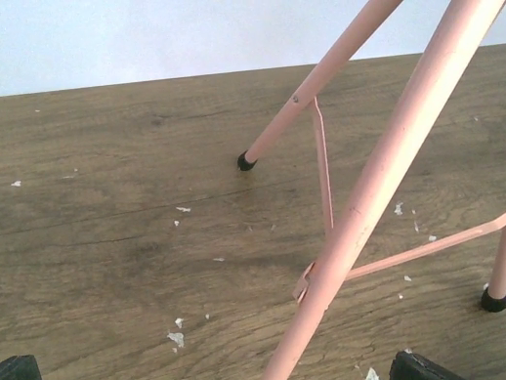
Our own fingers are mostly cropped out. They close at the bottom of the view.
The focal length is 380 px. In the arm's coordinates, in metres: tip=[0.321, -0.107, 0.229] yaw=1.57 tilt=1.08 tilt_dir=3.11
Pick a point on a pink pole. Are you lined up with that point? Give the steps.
Pink pole: pixel (468, 19)
Where the gripper would land, going straight down: below the picture
Offset right in the picture ≈ 0.083 m
Offset up in the picture ≈ 0.103 m
Picture right, in the arm's axes = (cos(yaw), sin(yaw)) = (cos(1.57), sin(1.57)) = (0.001, 1.000)
Picture up, in the arm's axes = (-sin(yaw), cos(yaw)) = (-1.000, 0.001)
Move = offset right × picture right + offset up × picture up = 0.083 × (0.001, 1.000) + 0.103 × (-1.000, 0.001) = (-0.103, 0.083) m
Goal = tip + move = (0.321, -0.107) + (-0.103, 0.083) = (0.218, -0.024) m
Length of the move = √((-0.103)² + 0.083²) = 0.132 m
Lined up (within 0.02 m)? 0.132 ≥ 0.02, so no
